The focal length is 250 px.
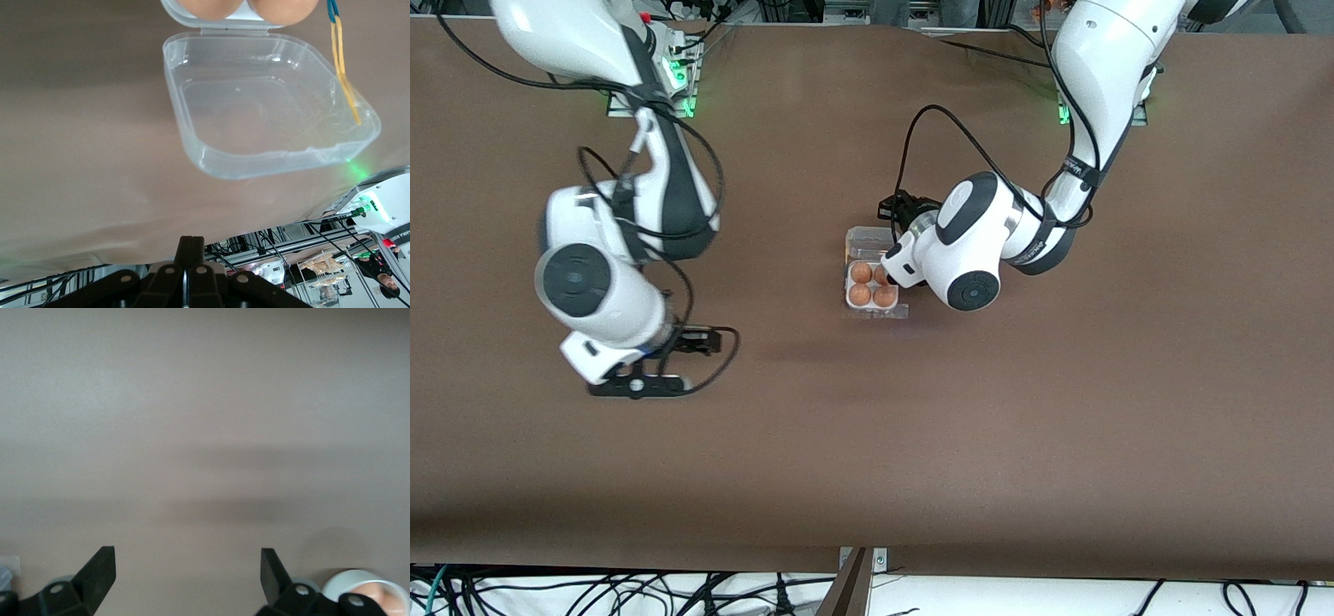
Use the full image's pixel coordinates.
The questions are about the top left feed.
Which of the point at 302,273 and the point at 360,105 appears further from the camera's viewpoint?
the point at 302,273

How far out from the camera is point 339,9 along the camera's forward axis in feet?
0.686

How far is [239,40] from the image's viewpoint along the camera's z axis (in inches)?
8.03

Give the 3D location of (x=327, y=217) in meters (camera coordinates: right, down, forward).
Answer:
(0.401, 0.204, 0.824)

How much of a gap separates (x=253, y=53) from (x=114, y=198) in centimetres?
28.6

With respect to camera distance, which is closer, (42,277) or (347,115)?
(347,115)

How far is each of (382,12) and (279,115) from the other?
0.129 m

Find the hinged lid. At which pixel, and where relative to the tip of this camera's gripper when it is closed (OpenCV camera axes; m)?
[268,115], offset (0.083, -0.111, 0.129)

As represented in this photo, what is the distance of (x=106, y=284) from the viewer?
10.4 cm

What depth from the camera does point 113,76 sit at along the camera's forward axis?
210 millimetres

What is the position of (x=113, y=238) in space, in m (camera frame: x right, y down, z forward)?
(-0.195, 0.172, 0.517)

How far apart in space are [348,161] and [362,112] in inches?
15.71

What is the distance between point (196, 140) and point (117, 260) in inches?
25.18

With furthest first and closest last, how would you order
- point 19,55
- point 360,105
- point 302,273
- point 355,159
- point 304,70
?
point 302,273 → point 355,159 → point 304,70 → point 19,55 → point 360,105

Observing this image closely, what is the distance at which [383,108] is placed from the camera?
362 millimetres

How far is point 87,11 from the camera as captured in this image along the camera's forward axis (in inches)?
6.48

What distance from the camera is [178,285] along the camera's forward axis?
0.107 metres

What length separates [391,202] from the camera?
0.606 meters
